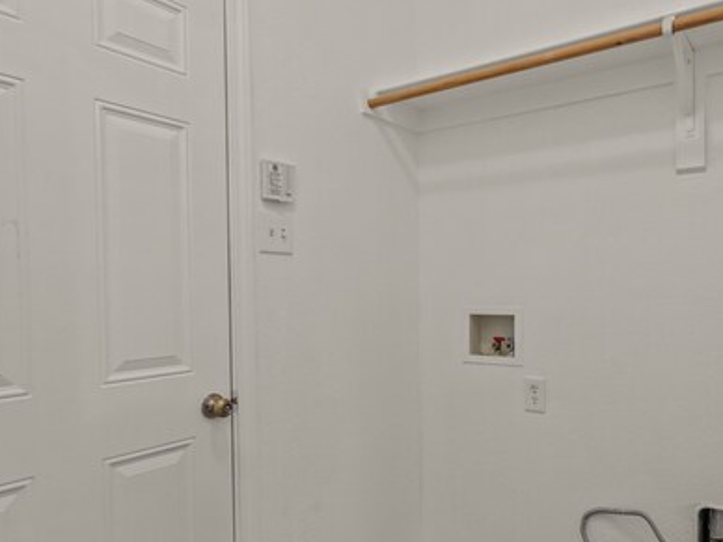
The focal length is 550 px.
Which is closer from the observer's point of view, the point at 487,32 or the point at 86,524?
the point at 86,524

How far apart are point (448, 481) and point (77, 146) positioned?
61.7 inches

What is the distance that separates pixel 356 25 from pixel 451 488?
1667 mm

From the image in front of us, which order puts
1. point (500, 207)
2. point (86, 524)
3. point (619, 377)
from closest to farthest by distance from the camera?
point (86, 524), point (619, 377), point (500, 207)

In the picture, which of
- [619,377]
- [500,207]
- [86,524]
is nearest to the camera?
[86,524]

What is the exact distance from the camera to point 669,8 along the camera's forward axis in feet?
5.05

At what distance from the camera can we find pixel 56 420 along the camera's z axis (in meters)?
1.18

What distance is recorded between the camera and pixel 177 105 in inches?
55.3

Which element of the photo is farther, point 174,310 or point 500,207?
point 500,207

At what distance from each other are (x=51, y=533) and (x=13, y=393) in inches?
11.5

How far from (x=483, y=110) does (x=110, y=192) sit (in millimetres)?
1216

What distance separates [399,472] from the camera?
1984 millimetres

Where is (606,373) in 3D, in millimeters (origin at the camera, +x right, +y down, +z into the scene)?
(772, 323, 1619)

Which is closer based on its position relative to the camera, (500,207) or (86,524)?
(86,524)

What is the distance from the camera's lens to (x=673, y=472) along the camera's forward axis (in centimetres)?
148

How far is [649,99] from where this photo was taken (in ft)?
5.11

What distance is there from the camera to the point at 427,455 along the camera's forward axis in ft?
6.79

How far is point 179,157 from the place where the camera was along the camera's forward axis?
141cm

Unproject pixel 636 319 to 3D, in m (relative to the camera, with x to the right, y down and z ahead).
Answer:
(0.84, 0.15, 1.56)

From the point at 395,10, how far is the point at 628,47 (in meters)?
0.91

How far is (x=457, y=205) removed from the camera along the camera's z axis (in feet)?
6.60

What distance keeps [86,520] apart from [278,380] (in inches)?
21.3

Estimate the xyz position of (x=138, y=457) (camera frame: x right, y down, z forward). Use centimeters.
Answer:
(-49, 42, 131)
